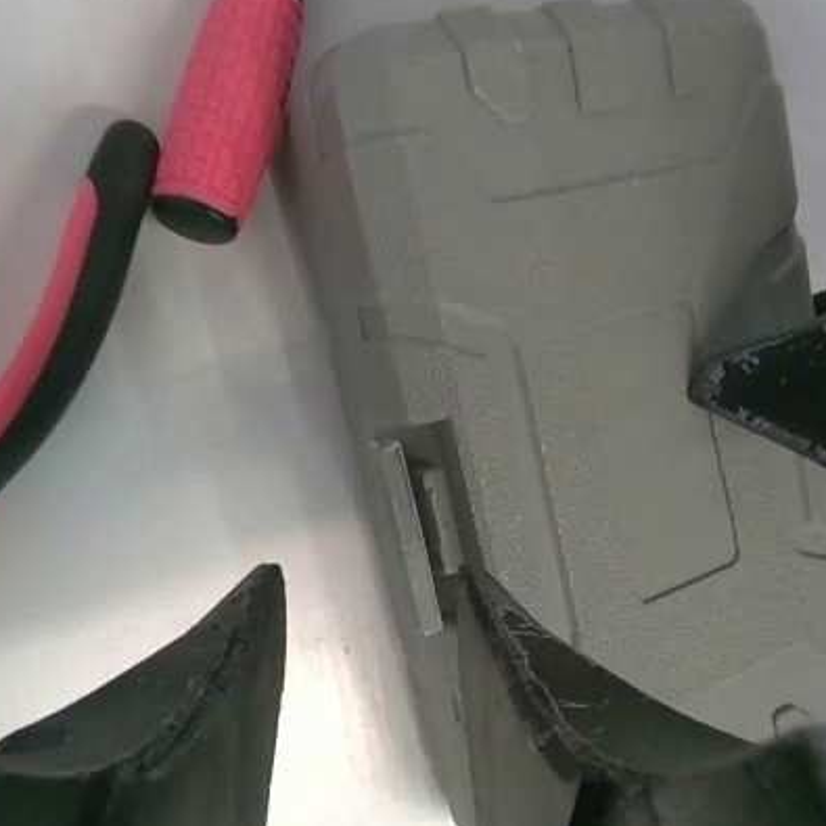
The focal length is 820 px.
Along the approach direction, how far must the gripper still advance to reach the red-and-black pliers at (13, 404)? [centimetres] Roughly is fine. About 3 cm
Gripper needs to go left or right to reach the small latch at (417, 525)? Right
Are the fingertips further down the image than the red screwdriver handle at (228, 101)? Yes
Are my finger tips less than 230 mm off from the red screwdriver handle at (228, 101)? Yes
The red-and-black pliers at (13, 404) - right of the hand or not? No
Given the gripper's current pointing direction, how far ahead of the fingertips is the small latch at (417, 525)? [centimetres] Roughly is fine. About 3 cm
